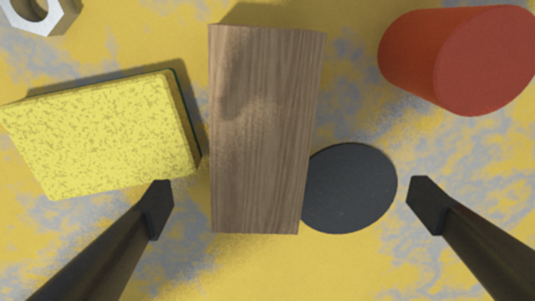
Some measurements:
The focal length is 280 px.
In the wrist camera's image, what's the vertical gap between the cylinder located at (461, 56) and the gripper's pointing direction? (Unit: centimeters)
4.5 cm up.

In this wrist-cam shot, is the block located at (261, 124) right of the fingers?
No.

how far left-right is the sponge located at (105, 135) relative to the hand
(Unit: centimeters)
11.3 cm left.

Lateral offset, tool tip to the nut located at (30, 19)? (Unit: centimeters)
14.9 cm left.

